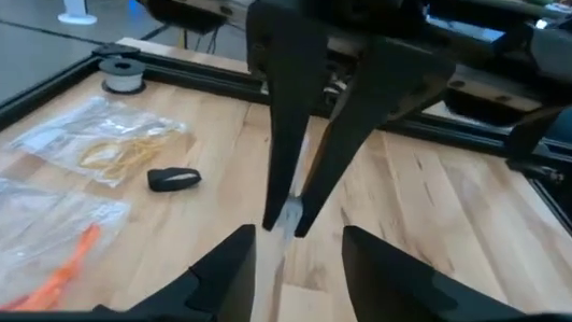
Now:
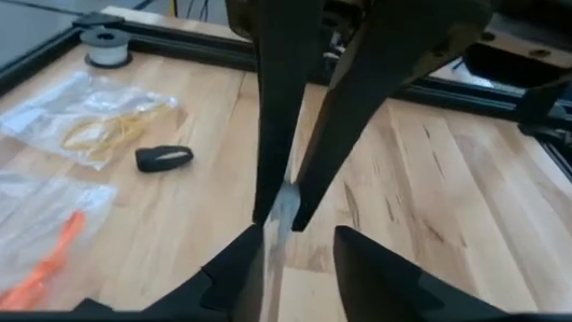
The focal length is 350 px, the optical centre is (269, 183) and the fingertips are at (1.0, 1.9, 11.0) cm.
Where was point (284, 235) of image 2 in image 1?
[287, 242]
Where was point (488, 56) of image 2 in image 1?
[465, 99]
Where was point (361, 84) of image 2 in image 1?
[352, 117]
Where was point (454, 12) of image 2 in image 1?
[424, 65]
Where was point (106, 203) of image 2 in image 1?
[120, 217]
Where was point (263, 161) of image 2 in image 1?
[273, 176]
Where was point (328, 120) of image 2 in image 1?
[325, 144]
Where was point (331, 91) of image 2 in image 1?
[331, 122]
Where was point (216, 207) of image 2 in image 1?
[221, 225]
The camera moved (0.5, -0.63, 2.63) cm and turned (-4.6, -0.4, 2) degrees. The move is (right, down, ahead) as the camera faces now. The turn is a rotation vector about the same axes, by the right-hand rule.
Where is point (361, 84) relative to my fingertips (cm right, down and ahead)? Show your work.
In image 1: (352, 117)
Lens distortion: small
Corrected for the turn = (352, 117) rotated by (4.6, 0.4, -2) degrees = (353, 84)
Parallax in x = 353 - 361 = -8 px, too small to triangulate
Depth by eye ≈ 10.0 cm
Right of the camera = (x - centre x) × depth / focal length = (361 - 269) × 10.0 / 350 = 2.6 cm
Down from the camera = (y - centre y) × depth / focal length = (84 - 183) × 10.0 / 350 = -2.8 cm
From the fingertips = (right, down, depth) - fingertips = (2.6, -2.8, 10.0) - (1.0, 1.9, 11.0) = (1.6, -4.7, -1.0) cm
Is that point where the fingertips would close? no
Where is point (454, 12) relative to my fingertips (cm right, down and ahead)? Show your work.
In image 1: (424, 65)
Lens distortion: small
Corrected for the turn = (424, 65) rotated by (4.6, 0.4, -2) degrees = (427, 27)
Parallax in x = 427 - 454 = -27 px
Pixels from centre = 427 - 269 = 158 px
Depth = (focal length × move right - pixels from centre × move ahead) / parallax = (350 × 0.5 - 158 × 2.63) / (-27) = (175 - 415.54) / (-27) = -240.54 / (-27) = 8.9 cm
Right of the camera = (x - centre x) × depth / focal length = (454 - 269) × 8.9 / 350 = 4.7 cm
Down from the camera = (y - centre y) × depth / focal length = (12 - 183) × 8.9 / 350 = -4.3 cm
From the fingertips = (right, down, depth) - fingertips = (4.7, -4.3, 8.9) - (1.0, 1.9, 11.0) = (3.7, -6.2, -2.1) cm
Is that point where the fingertips would close? no
